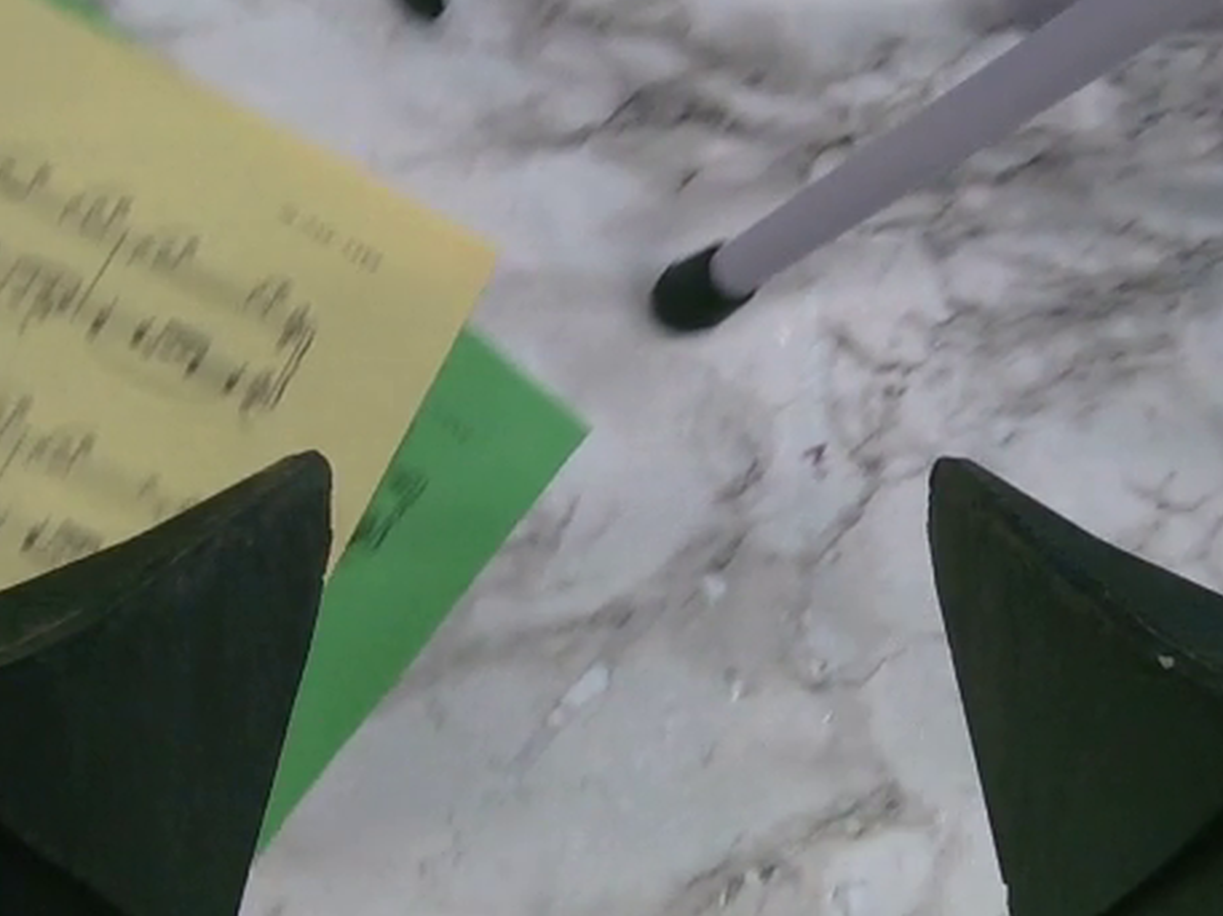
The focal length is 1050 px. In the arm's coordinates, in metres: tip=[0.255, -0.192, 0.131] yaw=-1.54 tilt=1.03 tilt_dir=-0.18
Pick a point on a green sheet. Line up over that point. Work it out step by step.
Green sheet: pixel (491, 437)
Where the gripper would land: (491, 482)
Error right in the picture ≈ 0.000 m
Error up in the picture ≈ 0.011 m
Picture right, in the arm's axes = (cos(yaw), sin(yaw)) = (cos(-1.54), sin(-1.54)) = (0.031, -1.000)
Picture up, in the arm's axes = (-sin(yaw), cos(yaw)) = (1.000, 0.031)
Move = error right × picture right + error up × picture up = 0.000 × (0.031, -1.000) + 0.011 × (1.000, 0.031) = (0.011, 0.000) m
Goal = tip + move = (0.255, -0.192) + (0.011, 0.000) = (0.266, -0.192) m
Distance to move = √(0.011² + 0.000²) = 0.011 m
Lined up before moving (within 0.02 m)? 0.011 < 0.02, so yes
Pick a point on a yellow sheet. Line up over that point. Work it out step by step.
Yellow sheet: pixel (97, 295)
Where the gripper would land: (491, 482)
Error right in the picture ≈ -0.091 m
Error up in the picture ≈ 0.042 m
Picture right, in the arm's axes = (cos(yaw), sin(yaw)) = (cos(-1.54), sin(-1.54)) = (0.031, -1.000)
Picture up, in the arm's axes = (-sin(yaw), cos(yaw)) = (1.000, 0.031)
Move = error right × picture right + error up × picture up = -0.091 × (0.031, -1.000) + 0.042 × (1.000, 0.031) = (0.039, 0.092) m
Goal = tip + move = (0.255, -0.192) + (0.039, 0.092) = (0.294, -0.100) m
Distance to move = √(0.039² + 0.092²) = 0.100 m
Lined up before moving (within 0.02 m)? 0.100 ≥ 0.02, so no
